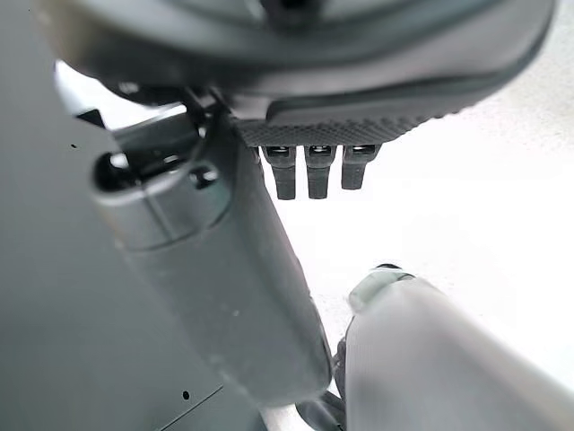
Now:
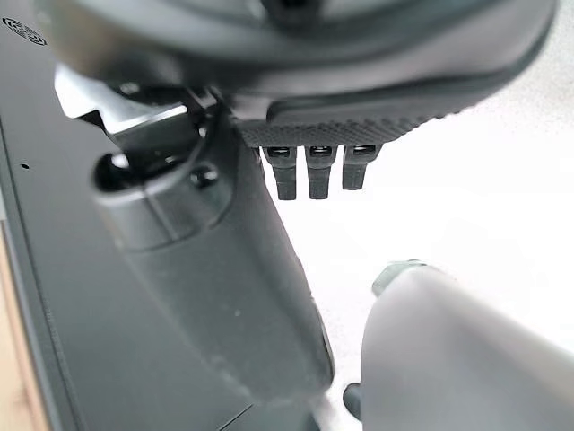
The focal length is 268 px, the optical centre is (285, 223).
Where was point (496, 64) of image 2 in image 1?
on the gripper
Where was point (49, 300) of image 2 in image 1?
out of view
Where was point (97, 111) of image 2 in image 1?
on the gripper
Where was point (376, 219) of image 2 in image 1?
[357, 223]
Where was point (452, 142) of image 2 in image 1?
[446, 151]
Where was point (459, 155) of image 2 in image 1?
[451, 166]
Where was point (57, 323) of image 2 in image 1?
out of view
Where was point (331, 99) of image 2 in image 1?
on the gripper
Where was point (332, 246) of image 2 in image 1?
[307, 245]
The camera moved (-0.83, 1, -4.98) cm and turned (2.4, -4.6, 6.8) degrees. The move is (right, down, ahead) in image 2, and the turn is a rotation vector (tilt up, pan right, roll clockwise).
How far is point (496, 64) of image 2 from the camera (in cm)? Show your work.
Same point in image 1: it moves with the camera, so can't triangulate
Depth ≈ 5.0 cm
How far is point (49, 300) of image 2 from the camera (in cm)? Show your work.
Same point in image 1: out of view, so can't triangulate
Depth ≈ 33.8 cm
